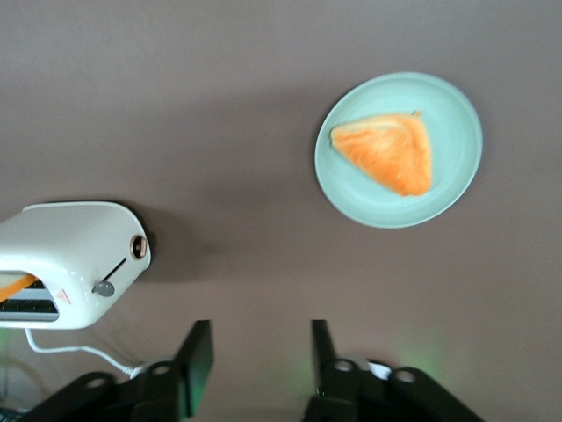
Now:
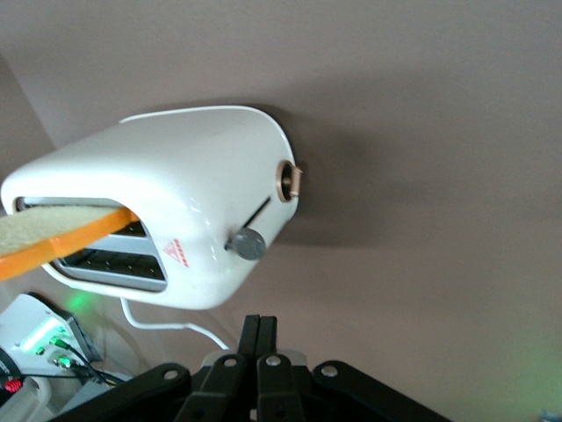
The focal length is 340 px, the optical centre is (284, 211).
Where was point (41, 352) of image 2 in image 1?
out of view
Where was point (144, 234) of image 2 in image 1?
[43, 287]
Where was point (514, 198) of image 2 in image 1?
[265, 250]
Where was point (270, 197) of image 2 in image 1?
[125, 258]
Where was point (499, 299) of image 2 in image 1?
[275, 306]
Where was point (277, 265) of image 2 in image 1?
[146, 297]
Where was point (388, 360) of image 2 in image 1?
[228, 354]
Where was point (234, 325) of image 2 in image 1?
[121, 345]
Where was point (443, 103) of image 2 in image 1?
[219, 203]
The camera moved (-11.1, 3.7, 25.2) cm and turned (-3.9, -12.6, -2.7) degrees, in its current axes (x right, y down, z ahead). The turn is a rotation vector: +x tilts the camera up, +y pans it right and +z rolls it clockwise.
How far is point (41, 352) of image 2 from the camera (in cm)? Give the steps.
Match in image 1: out of view, so can't triangulate
Depth by eye ~ 77.3 cm
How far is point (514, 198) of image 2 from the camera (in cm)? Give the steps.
Match in image 1: (265, 250)
Lens distortion: small
With the camera's turn undone = (265, 250) rotated by (3.9, 12.6, 2.7) degrees = (339, 228)
Shift in x = 339 - 514 = -175 px
Pixels from centre = 339 - 284 = 55 px
Depth = (focal length * move right - pixels from centre * move ahead) / shift = (340 * (-11.1) - 55 * 25.2) / (-175) = (-3774 - 1386) / (-175) = -5160 / (-175) = 29.5 cm
